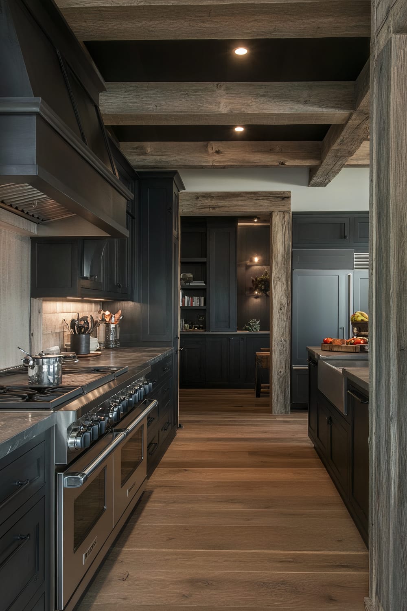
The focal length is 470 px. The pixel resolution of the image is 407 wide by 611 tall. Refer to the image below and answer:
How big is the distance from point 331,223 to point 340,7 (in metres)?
3.70

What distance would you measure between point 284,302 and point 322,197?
142 centimetres

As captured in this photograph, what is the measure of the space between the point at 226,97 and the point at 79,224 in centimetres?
152

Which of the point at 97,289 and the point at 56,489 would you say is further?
the point at 97,289

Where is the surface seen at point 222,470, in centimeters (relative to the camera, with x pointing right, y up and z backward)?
(16, -135, -389)

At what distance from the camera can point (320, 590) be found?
7.25 ft

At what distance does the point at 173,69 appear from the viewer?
131 inches

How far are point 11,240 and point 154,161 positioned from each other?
2233mm

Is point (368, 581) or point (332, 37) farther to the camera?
point (332, 37)

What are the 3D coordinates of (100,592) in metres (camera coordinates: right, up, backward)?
(-0.47, -1.32, -2.19)

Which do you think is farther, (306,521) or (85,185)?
(306,521)

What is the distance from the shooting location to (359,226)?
20.0 ft

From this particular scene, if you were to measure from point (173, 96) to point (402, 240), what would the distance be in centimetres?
232

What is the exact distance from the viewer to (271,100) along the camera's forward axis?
3516mm

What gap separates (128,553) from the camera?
2533mm

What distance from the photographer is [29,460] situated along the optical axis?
1.53 m

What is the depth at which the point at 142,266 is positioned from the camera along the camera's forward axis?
4809 millimetres

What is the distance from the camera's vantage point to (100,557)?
7.06ft

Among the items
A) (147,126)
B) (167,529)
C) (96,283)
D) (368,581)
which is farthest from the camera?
(147,126)

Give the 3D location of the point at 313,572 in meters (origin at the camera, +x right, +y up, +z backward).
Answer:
(0.55, -1.32, -2.35)

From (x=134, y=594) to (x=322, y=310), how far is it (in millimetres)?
4491

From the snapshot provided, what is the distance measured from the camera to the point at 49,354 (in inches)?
89.2

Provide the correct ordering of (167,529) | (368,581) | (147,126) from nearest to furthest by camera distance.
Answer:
(368,581) → (167,529) → (147,126)
